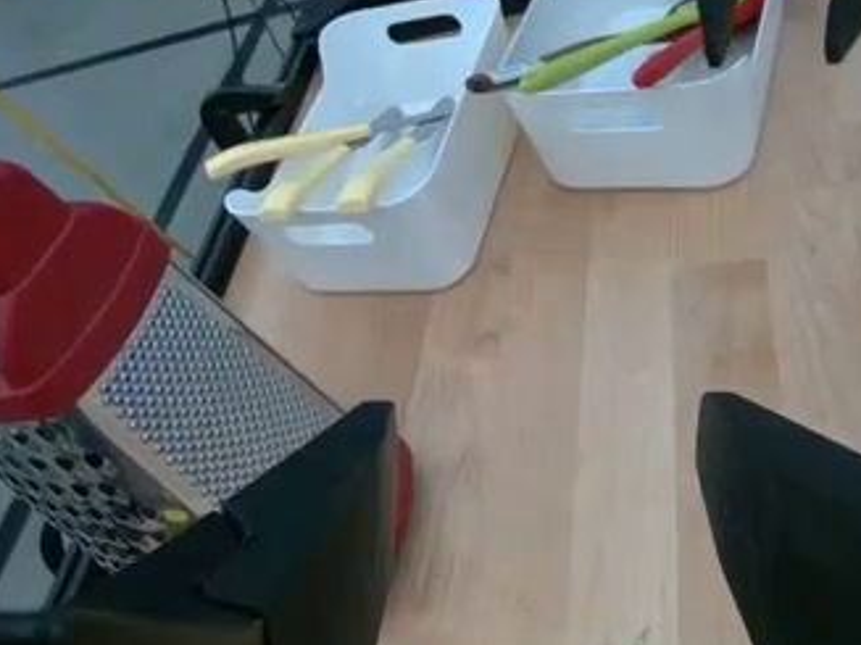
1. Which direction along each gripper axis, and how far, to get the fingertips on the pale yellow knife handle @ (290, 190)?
0.104 metres left; 0.059 metres down; 0.359 metres forward
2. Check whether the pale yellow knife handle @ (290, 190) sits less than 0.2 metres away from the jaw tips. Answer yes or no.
no
